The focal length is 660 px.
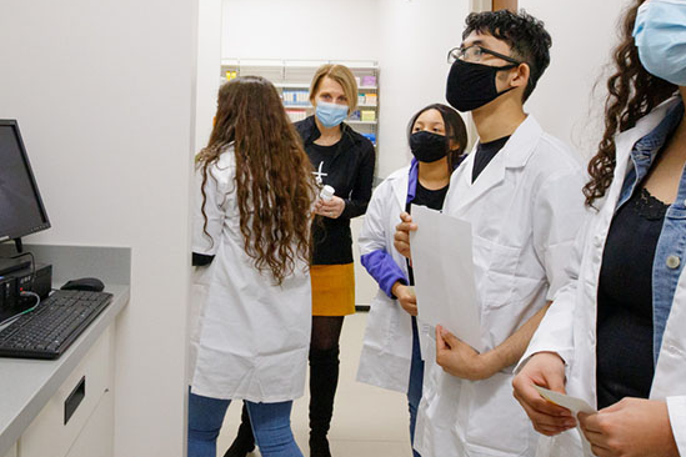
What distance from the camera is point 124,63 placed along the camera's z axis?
5.59 ft

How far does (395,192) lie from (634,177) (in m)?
1.17

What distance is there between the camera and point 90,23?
1693 mm

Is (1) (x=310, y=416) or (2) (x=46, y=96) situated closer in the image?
(2) (x=46, y=96)

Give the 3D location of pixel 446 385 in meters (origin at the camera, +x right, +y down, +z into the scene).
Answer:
(0.23, 0.34, 1.48)

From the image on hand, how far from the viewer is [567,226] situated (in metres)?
1.35

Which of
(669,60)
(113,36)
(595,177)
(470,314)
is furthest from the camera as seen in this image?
(113,36)

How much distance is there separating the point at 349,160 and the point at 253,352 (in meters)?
1.11

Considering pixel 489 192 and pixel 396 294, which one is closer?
pixel 489 192

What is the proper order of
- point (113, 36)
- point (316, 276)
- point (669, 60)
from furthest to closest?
point (316, 276) → point (113, 36) → point (669, 60)

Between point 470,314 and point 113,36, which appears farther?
point 113,36

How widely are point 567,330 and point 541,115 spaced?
1055mm

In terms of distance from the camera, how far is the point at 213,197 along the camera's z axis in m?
1.89

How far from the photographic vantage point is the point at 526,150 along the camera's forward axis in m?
1.45

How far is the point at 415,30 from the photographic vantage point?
4.79 m

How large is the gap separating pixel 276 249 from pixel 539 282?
29.9 inches

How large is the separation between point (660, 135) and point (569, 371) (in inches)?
15.8

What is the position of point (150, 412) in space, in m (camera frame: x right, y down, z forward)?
(-0.53, 0.50, 1.79)

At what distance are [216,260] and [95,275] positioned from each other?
0.35 meters

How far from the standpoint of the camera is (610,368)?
3.33 feet

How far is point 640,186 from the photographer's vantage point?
104 cm

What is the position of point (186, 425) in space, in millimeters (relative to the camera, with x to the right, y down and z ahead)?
(-442, 553, 1849)

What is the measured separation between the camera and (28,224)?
5.13ft
